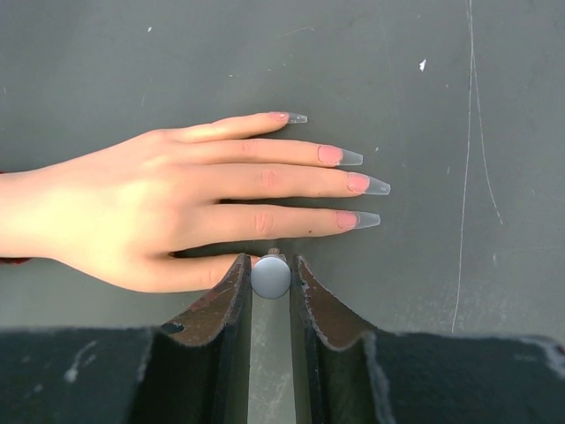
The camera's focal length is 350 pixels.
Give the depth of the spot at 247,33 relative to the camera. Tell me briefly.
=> Somewhere near 20.6 centimeters.
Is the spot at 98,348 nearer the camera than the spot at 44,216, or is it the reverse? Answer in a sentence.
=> It looks like the spot at 98,348 is nearer.
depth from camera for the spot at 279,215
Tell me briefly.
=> Looks like 16.9 centimeters.
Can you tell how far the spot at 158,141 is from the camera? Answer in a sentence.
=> The depth is 17.8 centimeters.
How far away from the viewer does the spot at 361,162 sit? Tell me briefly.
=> 18.1 centimeters from the camera.
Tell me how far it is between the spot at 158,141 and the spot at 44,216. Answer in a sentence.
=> My estimate is 6.7 centimeters.
